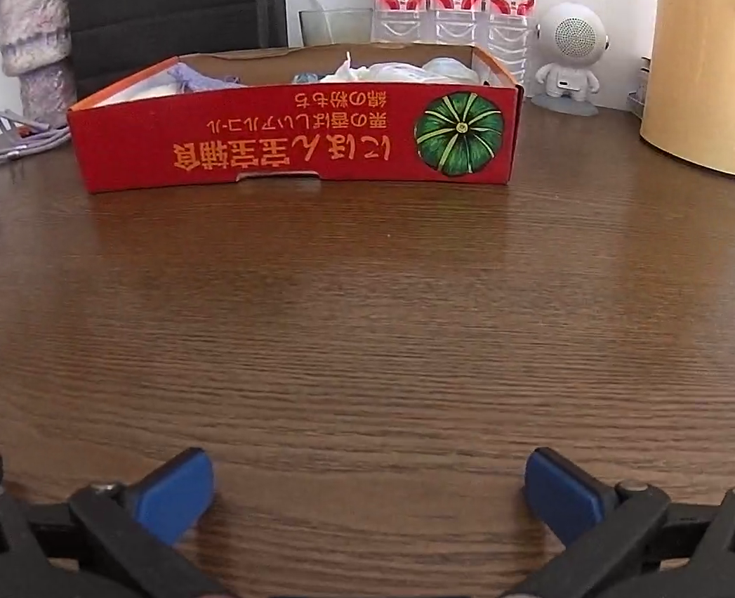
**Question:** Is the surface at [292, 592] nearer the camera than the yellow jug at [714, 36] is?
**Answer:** Yes.

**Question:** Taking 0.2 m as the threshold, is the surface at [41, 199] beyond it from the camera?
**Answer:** Yes.

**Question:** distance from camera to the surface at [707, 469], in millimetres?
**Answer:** ~149 mm.

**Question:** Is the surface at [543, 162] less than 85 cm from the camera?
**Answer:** Yes.

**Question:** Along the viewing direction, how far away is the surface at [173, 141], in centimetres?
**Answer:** ~34.0 cm.

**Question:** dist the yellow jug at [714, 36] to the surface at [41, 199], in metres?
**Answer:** ~0.601 m.

